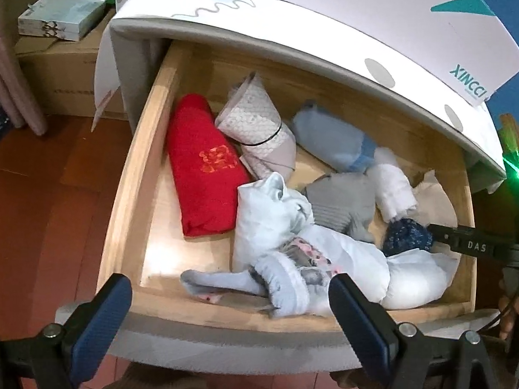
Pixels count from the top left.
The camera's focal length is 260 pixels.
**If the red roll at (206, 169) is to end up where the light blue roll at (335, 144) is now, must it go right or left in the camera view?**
right

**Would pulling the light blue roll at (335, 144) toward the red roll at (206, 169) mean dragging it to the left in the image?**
yes

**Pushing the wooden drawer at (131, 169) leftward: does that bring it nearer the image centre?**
no

